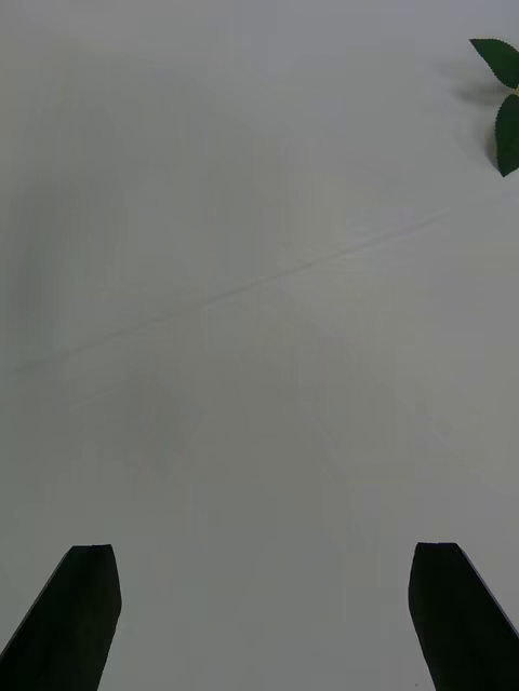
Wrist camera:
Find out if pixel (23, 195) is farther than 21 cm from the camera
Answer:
yes
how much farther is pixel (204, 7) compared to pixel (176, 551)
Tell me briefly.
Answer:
By about 19.9 cm.
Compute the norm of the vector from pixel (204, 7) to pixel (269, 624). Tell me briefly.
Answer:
Straight line: 59.5 cm.
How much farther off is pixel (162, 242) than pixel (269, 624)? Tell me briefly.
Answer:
The gap is 10.8 cm.
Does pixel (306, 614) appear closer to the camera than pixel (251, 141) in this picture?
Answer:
yes
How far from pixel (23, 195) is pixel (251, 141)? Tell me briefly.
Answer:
They're about 22.0 cm apart.
